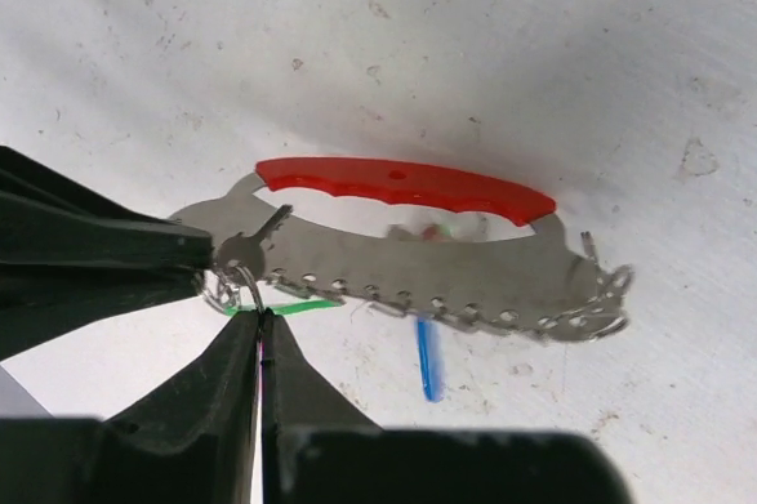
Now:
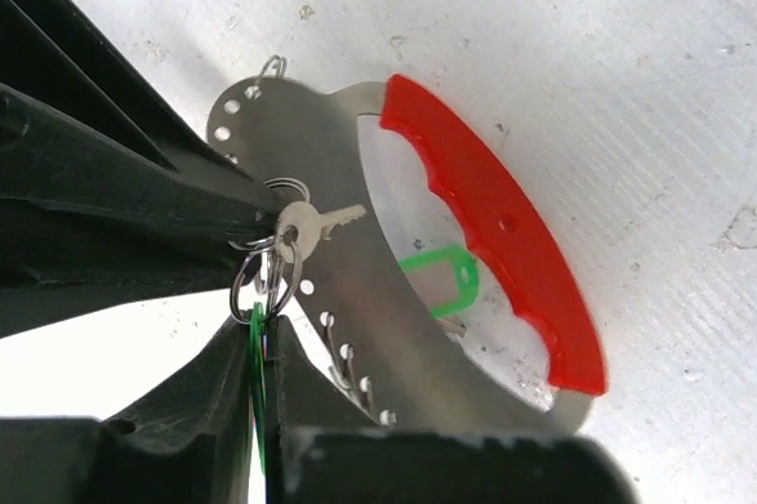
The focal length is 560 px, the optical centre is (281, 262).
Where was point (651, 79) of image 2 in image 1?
[582, 54]
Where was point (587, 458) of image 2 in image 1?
on the gripper
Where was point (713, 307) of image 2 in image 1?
[691, 228]
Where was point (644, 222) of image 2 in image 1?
[611, 171]
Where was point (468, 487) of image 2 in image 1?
on the gripper
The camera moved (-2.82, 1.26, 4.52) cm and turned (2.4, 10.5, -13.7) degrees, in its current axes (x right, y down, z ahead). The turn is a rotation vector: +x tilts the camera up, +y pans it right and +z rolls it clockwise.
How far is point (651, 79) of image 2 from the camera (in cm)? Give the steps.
Match in image 1: (582, 54)
Lens distortion: small
Corrected for the turn = (582, 54) rotated by (-2.4, -10.5, 13.7) degrees = (492, 154)
Shift in x = 492 - 651 = -159 px
Pixels from centre = 492 - 281 = 211 px
Depth = (focal length * move right - pixels from centre * move ahead) / shift = (560 * (-2.82) - 211 * 4.52) / (-159) = (-1579.2 - 953.72) / (-159) = -2532.92 / (-159) = 15.9 cm
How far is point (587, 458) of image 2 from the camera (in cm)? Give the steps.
Match in image 1: it moves with the camera, so can't triangulate
Estimated depth ≈ 3.2 cm
